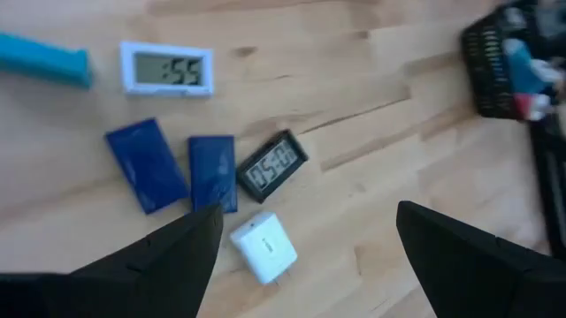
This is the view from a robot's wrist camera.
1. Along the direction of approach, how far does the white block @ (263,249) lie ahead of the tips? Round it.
9 cm.
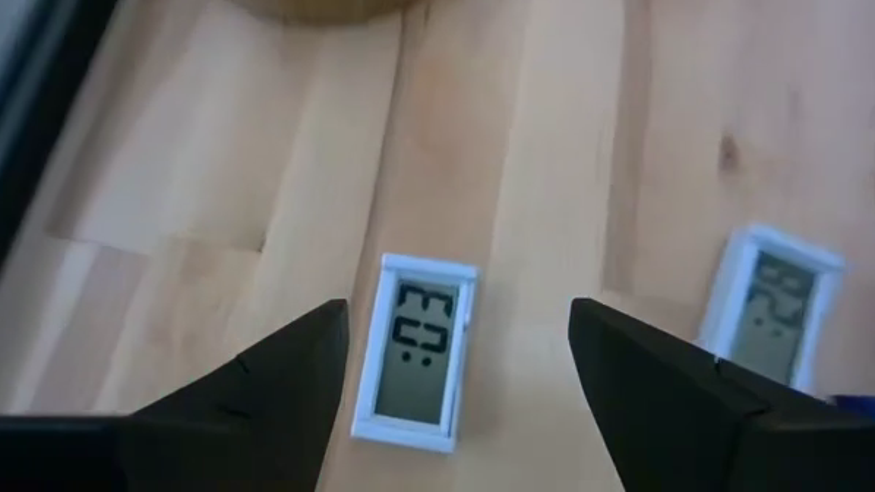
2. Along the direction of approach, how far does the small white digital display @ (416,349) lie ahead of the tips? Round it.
4 cm.
